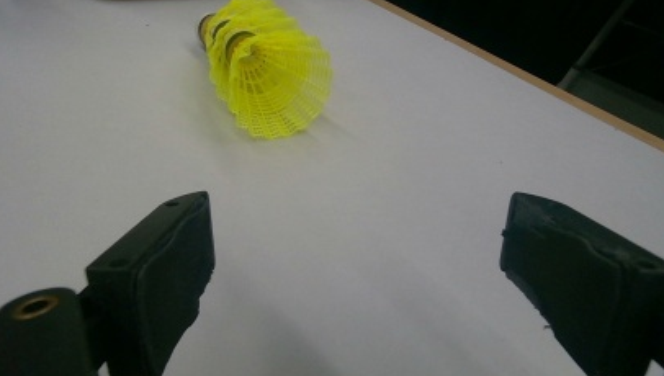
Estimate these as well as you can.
**Question:** Is the point at (537, 82) more remote from the camera than the point at (164, 326)?
[A] Yes
[B] No
**Answer:** [A]

**Question:** Tell me if the point at (610, 17) is farther away than the point at (365, 185).
[A] No
[B] Yes
**Answer:** [B]

**Question:** Quick one: depth of the point at (8, 125)?
[A] 0.18 m
[B] 0.04 m
[C] 0.02 m
[D] 0.08 m
**Answer:** [A]

**Question:** What depth does the camera see the point at (95, 100) at?
[A] 0.21 m
[B] 0.33 m
**Answer:** [A]

**Question:** Tell me the distance from the camera to the point at (151, 335).
[A] 0.03 m
[B] 0.06 m
**Answer:** [B]

**Question:** Distance of the point at (95, 100) relative to the point at (151, 335)?
[A] 0.55 m
[B] 0.33 m
[C] 0.19 m
[D] 0.94 m
**Answer:** [C]

**Question:** The point at (610, 17) to the point at (164, 326), how far?
[A] 1.68 m
[B] 0.83 m
[C] 2.40 m
[D] 1.18 m
**Answer:** [A]

